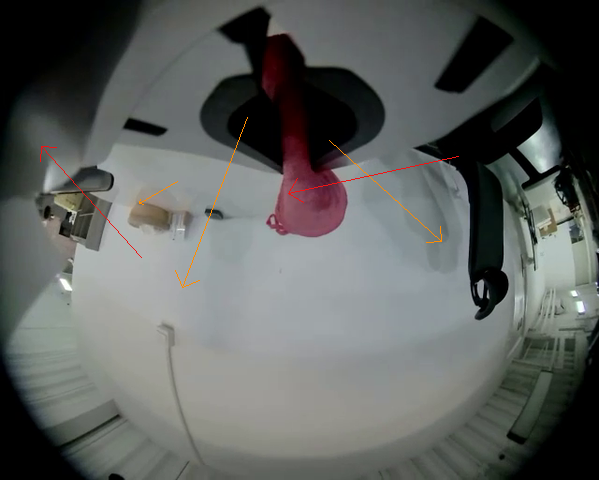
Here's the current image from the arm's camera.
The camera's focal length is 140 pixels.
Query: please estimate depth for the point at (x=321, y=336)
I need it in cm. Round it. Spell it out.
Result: forty-eight centimetres
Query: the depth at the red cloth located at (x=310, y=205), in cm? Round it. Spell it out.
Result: eleven centimetres
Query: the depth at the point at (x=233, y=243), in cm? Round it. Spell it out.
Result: fifty-six centimetres
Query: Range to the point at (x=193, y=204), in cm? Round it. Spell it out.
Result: forty-eight centimetres
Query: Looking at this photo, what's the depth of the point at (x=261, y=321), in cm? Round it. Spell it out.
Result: forty-nine centimetres
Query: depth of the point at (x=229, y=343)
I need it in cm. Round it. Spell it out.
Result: forty-six centimetres
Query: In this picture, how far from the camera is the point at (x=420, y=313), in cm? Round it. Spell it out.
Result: forty-nine centimetres
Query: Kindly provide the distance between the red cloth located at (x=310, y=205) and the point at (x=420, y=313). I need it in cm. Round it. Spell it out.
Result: seventy-seven centimetres
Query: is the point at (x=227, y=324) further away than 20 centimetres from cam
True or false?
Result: true
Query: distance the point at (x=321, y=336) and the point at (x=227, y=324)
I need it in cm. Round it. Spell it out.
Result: thirty-seven centimetres
